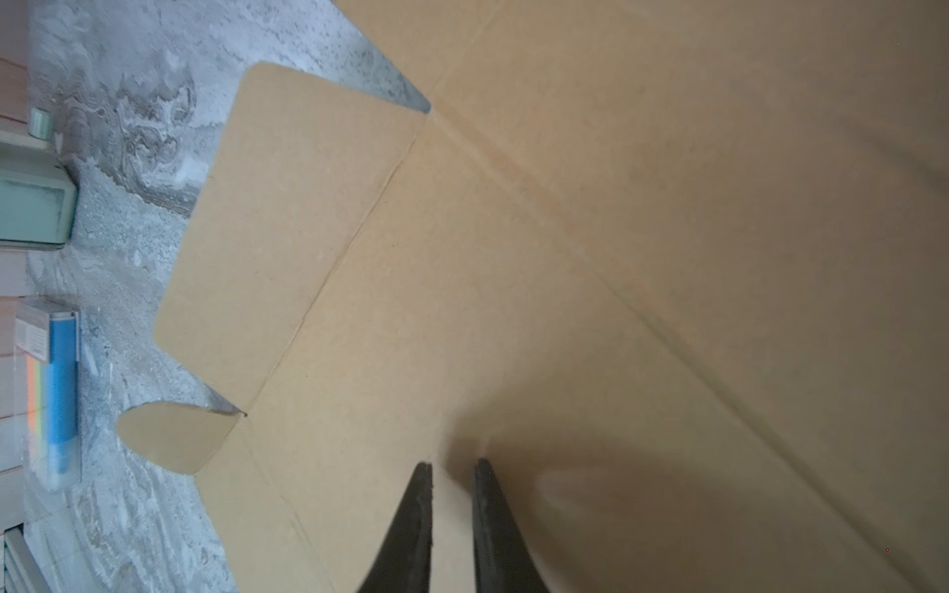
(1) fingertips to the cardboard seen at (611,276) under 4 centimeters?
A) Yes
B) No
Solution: B) No
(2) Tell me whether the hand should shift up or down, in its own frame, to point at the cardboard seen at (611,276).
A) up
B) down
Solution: A) up
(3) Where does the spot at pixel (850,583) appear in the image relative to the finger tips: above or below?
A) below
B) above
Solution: A) below
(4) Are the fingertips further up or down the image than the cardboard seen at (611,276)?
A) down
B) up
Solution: A) down
